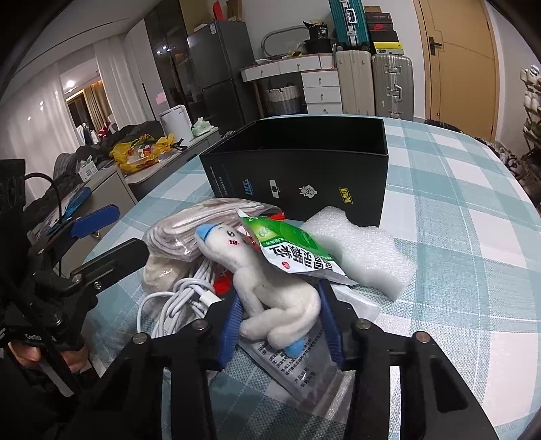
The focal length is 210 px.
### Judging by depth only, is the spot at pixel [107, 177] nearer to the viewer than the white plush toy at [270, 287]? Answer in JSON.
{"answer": false}

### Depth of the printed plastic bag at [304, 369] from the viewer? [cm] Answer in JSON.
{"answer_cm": 9.7}

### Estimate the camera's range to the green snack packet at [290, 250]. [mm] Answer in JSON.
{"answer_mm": 105}

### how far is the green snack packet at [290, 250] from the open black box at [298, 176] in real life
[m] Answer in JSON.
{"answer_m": 0.083}

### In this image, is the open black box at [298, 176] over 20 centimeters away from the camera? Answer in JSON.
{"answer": false}

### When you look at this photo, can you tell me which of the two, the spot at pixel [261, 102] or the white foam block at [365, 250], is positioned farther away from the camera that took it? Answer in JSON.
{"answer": "spot at pixel [261, 102]"}

